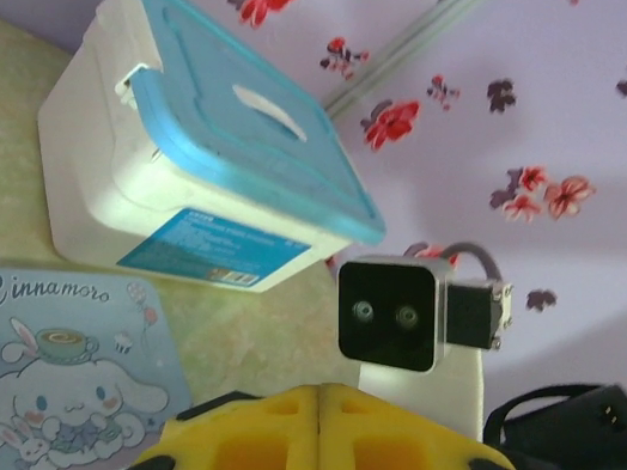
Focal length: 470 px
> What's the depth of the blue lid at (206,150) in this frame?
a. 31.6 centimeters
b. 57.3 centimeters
a.
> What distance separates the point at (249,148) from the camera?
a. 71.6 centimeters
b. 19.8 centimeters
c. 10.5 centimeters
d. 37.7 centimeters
d.
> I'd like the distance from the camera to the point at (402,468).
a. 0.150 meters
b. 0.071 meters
b.
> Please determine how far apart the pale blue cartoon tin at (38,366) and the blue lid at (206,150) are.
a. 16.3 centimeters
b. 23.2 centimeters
a.
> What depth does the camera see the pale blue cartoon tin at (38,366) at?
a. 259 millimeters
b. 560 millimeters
a.
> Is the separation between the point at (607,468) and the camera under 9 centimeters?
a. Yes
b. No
b.
